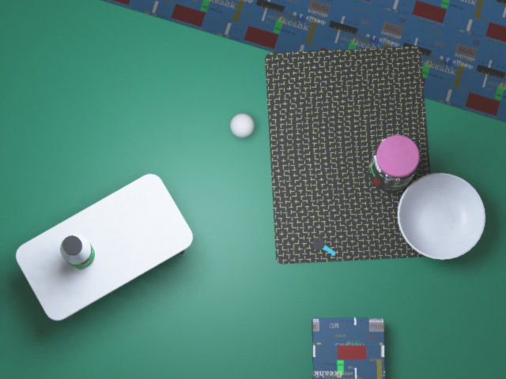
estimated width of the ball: 4 cm
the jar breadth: 7 cm
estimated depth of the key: 217 cm
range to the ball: 218 cm
